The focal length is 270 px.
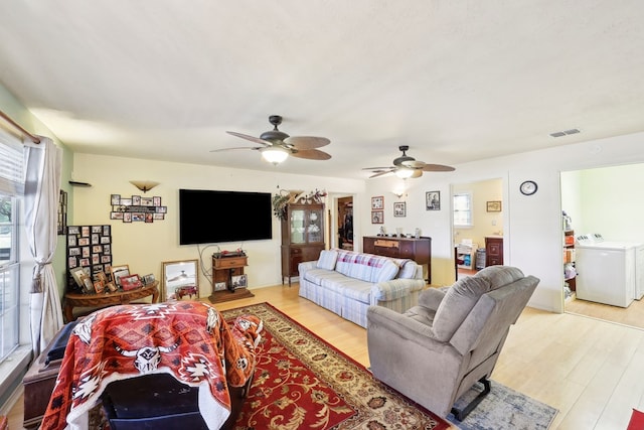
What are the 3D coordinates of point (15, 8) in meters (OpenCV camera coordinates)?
(-1.39, -0.94, 1.22)

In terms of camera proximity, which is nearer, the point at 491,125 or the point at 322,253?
the point at 491,125

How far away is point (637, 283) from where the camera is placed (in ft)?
14.0

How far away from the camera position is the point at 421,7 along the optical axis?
1.25 metres

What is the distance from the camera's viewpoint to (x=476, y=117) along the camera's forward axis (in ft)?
8.64

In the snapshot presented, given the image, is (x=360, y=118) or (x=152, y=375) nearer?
(x=152, y=375)

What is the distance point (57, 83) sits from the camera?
6.27 feet

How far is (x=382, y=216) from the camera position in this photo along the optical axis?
21.5 feet

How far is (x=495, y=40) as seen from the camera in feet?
4.88

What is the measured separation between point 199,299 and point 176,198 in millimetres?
1780

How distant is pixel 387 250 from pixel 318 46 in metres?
4.88

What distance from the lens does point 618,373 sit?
239 cm

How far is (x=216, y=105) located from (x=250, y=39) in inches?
38.5

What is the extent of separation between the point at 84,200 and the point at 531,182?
664 cm

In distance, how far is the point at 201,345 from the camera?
124cm

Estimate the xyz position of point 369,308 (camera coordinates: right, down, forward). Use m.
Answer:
(0.40, 0.78, 2.25)

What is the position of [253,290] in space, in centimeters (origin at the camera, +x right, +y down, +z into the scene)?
(-133, 146, 522)

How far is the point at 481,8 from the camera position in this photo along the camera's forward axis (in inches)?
49.4

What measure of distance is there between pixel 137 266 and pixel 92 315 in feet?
11.9

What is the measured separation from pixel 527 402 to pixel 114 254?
5234 mm

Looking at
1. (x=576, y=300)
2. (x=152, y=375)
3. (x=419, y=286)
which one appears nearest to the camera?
(x=152, y=375)

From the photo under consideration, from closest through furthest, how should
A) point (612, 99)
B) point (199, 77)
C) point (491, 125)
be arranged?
point (199, 77) < point (612, 99) < point (491, 125)

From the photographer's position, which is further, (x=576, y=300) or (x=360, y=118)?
(x=576, y=300)
